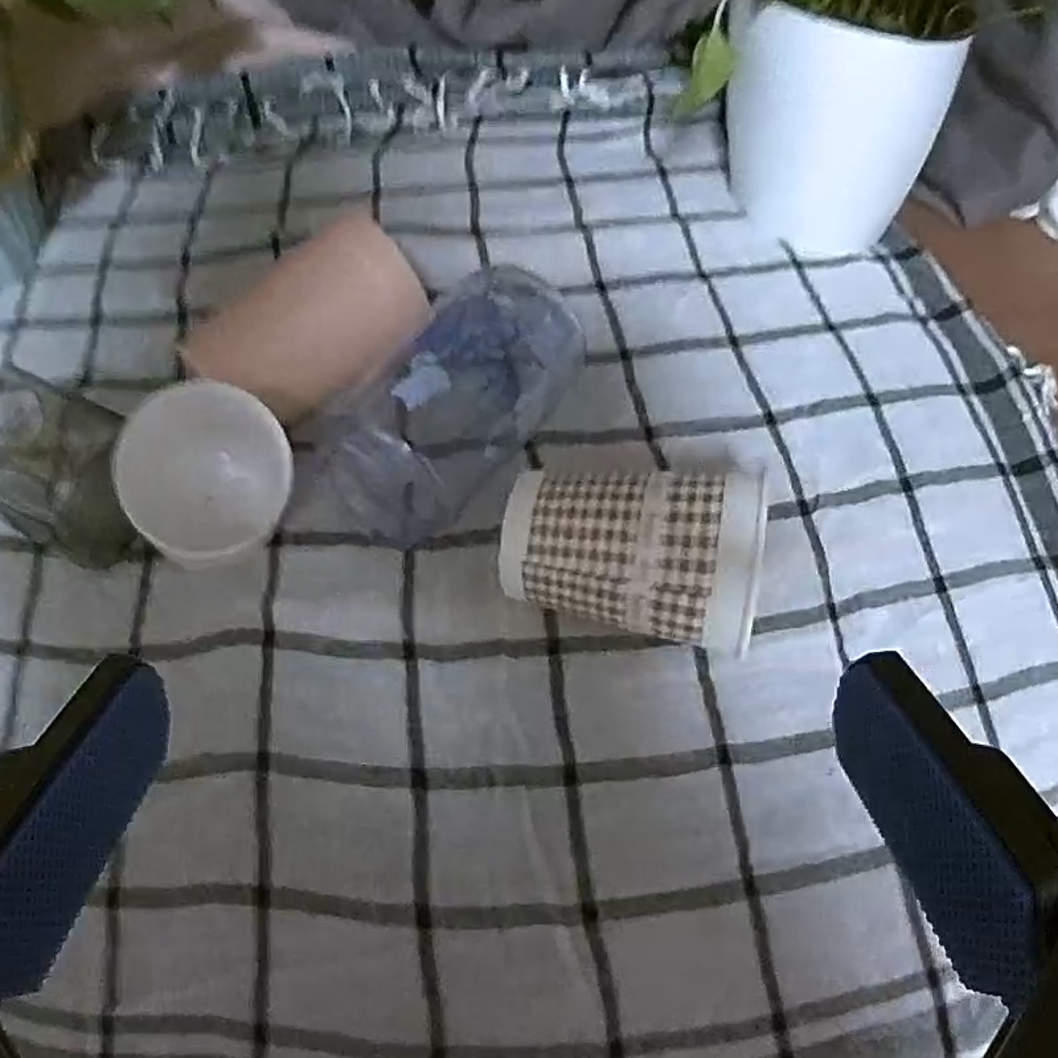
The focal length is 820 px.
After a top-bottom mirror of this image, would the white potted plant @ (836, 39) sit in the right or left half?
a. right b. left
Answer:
a
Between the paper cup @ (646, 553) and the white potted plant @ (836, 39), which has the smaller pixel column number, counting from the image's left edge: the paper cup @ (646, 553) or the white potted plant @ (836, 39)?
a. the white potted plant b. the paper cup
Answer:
b
